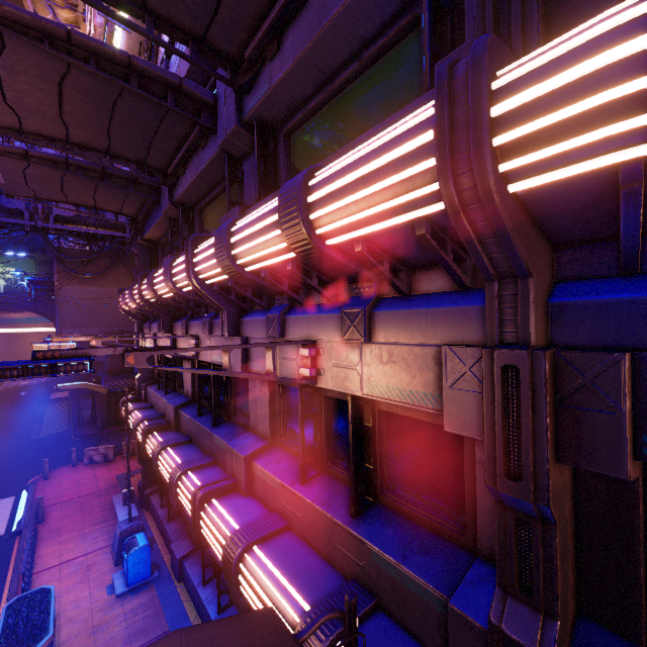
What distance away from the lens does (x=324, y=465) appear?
524cm

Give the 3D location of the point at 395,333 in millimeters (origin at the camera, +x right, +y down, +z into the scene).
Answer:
(751, 100, 3359)

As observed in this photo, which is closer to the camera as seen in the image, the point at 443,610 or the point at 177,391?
the point at 443,610

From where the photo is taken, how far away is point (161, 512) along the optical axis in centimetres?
1265

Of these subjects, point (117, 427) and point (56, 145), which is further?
point (117, 427)

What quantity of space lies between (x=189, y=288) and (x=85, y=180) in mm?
7110

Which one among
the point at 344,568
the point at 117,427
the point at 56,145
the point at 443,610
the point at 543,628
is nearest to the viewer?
the point at 543,628

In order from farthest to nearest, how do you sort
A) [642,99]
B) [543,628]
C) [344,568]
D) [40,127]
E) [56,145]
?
1. [56,145]
2. [40,127]
3. [344,568]
4. [543,628]
5. [642,99]

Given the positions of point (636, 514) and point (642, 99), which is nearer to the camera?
point (642, 99)

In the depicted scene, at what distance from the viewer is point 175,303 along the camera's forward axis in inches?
329

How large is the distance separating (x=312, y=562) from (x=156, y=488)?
41.9 ft

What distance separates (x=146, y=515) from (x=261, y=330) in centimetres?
1298

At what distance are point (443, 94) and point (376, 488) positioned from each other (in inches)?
170

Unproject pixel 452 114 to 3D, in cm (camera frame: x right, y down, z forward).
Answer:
(80, -130, 202)

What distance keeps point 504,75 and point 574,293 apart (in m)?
1.49

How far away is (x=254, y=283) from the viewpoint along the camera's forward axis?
16.2 ft

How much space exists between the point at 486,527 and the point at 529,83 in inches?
139

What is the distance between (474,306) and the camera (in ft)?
8.89

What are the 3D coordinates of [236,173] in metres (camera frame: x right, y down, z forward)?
(-2.06, -3.54, 7.63)

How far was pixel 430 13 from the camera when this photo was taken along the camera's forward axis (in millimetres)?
3184

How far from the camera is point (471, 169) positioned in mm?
1951

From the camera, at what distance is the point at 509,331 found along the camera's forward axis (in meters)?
2.36

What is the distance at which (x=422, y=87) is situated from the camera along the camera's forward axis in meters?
3.69
